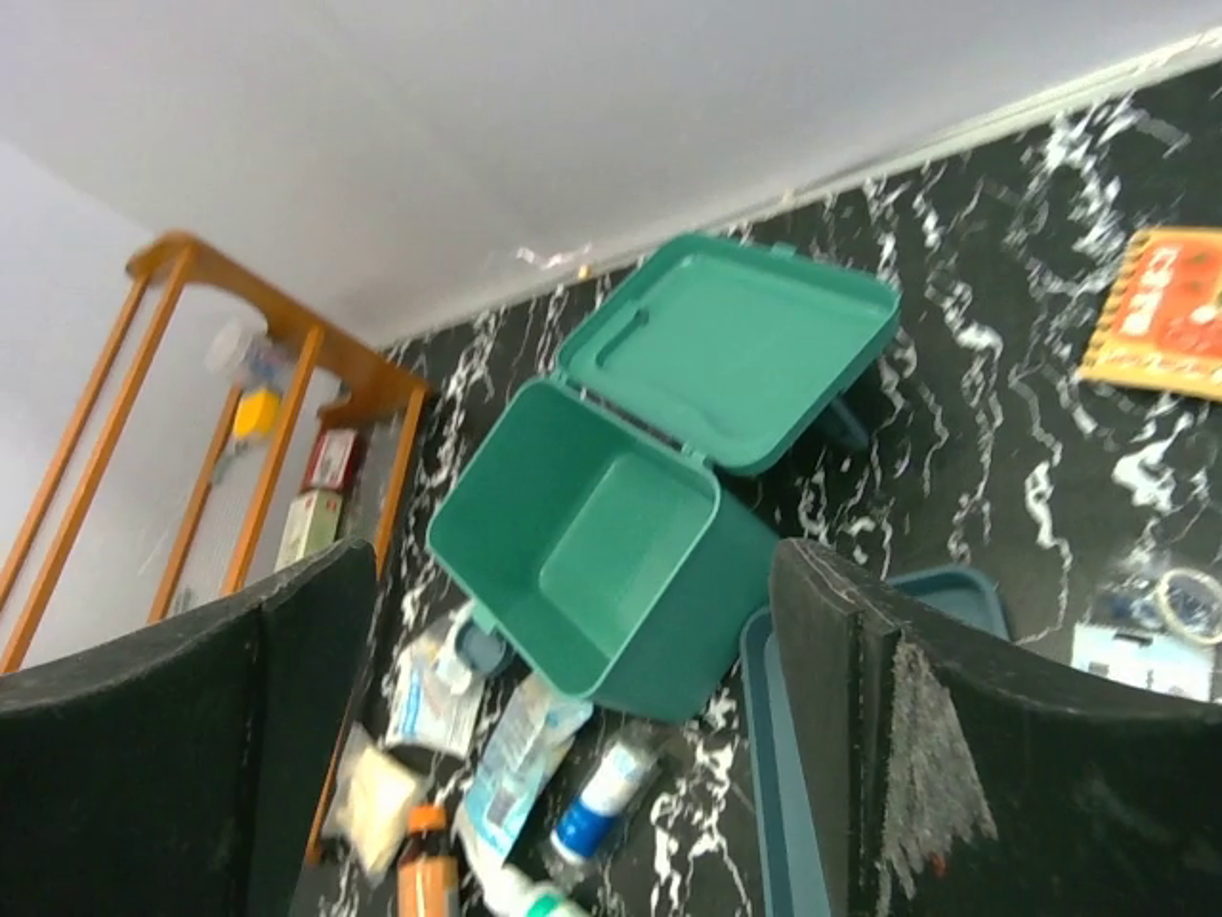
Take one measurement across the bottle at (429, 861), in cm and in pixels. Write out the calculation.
Physical size ~ 4.1 cm
Endpoints: (400, 861), (455, 861)
Size in the image = 455 - 400 = 55 px
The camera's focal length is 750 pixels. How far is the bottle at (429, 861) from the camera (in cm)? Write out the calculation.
Distance from the camera = focal length * physical size / size in the image = 750 * 4.1 / 55 = 55.9 cm
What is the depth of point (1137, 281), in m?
0.447
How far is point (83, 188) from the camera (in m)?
0.815
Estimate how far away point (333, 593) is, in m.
0.125
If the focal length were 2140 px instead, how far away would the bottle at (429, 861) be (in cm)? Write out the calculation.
Distance from the camera = focal length * physical size / size in the image = 2140 * 4.1 / 55 = 159.5 cm
